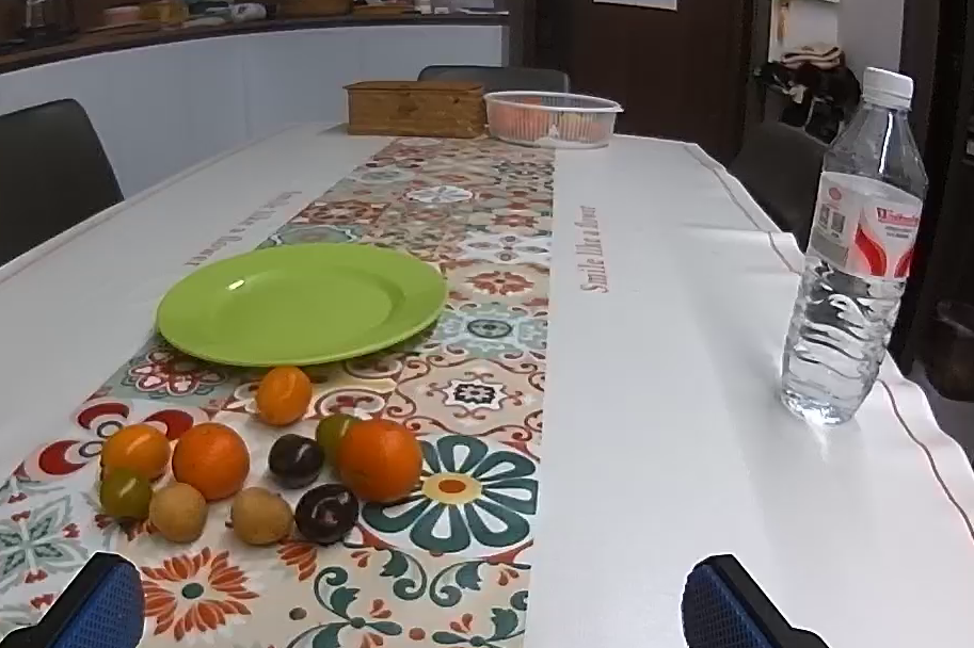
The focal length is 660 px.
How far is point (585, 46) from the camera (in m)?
2.297
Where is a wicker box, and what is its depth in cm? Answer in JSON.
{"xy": [383, 107], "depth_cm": 119.0}
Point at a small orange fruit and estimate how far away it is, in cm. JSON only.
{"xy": [378, 453], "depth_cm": 30.1}
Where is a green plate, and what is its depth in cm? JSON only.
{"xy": [294, 304], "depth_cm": 51.1}
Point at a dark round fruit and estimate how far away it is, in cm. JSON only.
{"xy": [330, 505], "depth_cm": 28.7}
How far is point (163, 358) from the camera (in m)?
0.451
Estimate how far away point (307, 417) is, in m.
0.382
